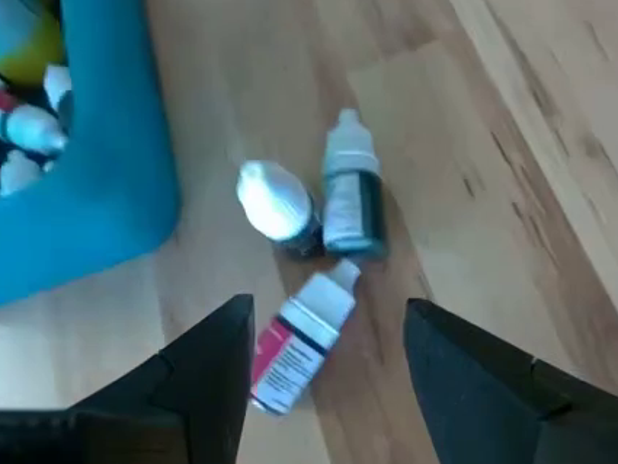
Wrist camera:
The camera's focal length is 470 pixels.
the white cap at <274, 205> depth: 12.6 centimeters
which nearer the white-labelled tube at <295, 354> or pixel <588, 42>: the white-labelled tube at <295, 354>
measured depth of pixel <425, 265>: 14.4 centimeters
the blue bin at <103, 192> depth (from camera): 13.5 centimeters
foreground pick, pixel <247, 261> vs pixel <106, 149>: pixel <106, 149>
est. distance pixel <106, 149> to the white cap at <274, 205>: 5.2 centimeters
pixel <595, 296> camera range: 13.0 centimeters
